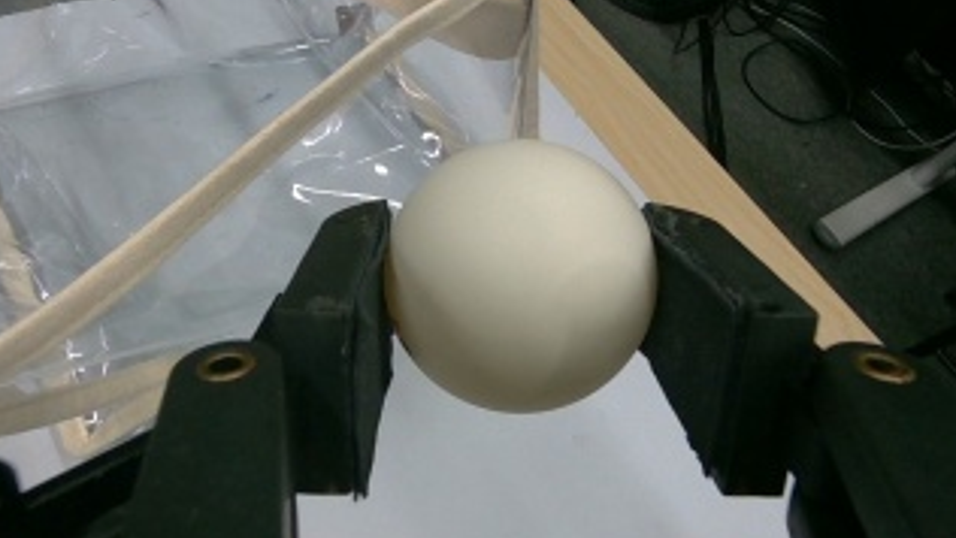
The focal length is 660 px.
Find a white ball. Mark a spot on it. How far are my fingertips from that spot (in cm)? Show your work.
Where the fingertips would meet: pixel (513, 255), depth ≈ 11.2 cm
White ball: pixel (521, 273), depth ≈ 8.2 cm
Ahead = object depth - fingertip depth = 8.2 - 11.2 = -3.0 cm
Right of the fingertips ≈ -0.1 cm
Down from the fingertips ≈ 0.1 cm
Total distance = √(ahead² + right² + down²) = √((-3.0)² + (-0.1)² + 0.1²) = 3.0 cm
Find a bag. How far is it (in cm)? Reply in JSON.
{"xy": [158, 68], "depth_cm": 39.4}
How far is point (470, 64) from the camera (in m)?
0.457
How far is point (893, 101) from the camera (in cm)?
158.3
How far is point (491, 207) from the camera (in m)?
0.087
